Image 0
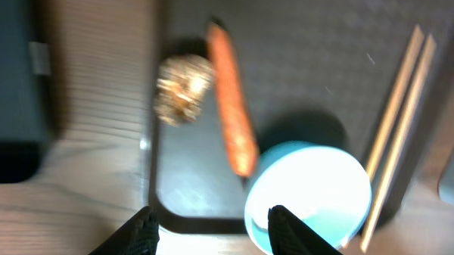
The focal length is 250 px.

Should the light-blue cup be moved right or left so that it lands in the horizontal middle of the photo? left
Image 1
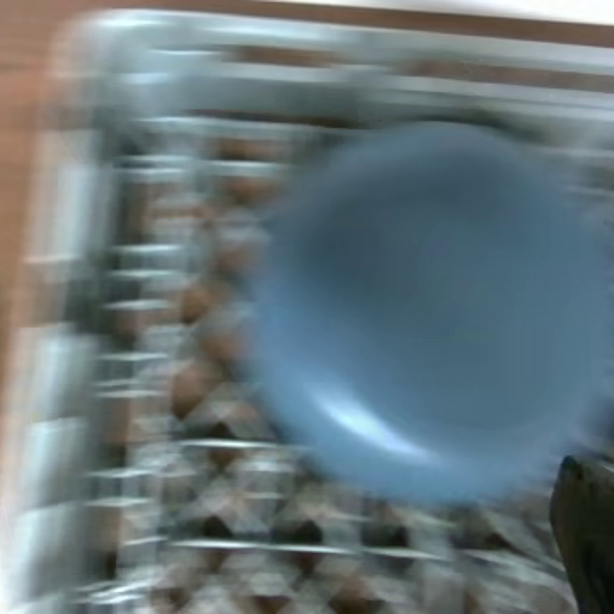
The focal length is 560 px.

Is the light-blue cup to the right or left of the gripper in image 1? right
